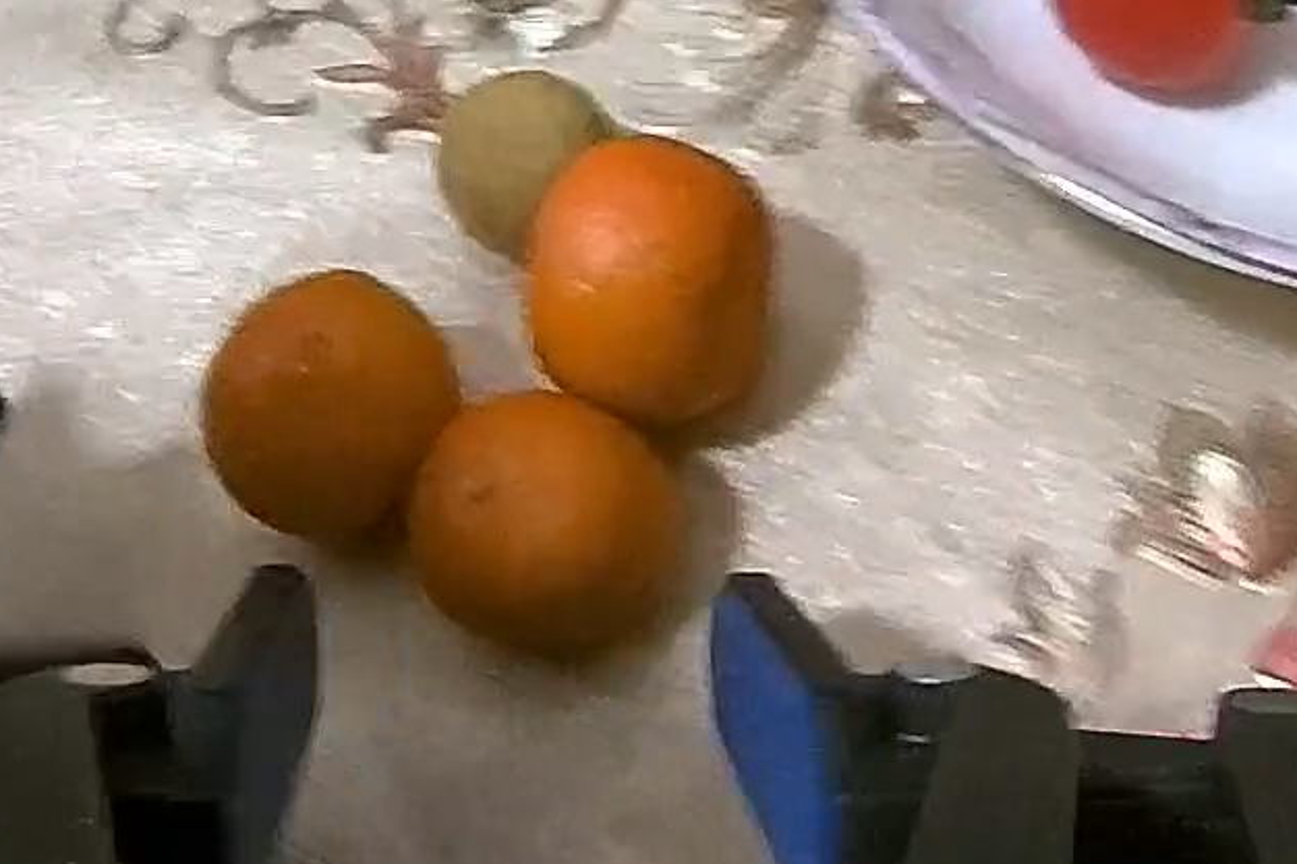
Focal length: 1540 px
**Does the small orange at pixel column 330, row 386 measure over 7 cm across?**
no

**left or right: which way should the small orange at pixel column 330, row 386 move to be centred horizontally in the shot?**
right

